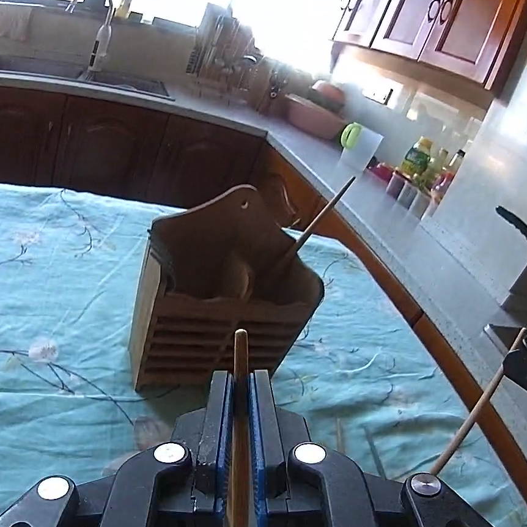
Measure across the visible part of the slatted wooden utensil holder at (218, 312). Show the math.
Physical size: about 13.9 cm
Edge pixels: (208, 200), (232, 358)
Apparent size = sqrt((232 - 208)^2 + (358 - 200)^2) = 160 px
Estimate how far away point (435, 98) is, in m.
1.204
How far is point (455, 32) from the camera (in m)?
0.800
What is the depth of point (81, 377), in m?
0.315
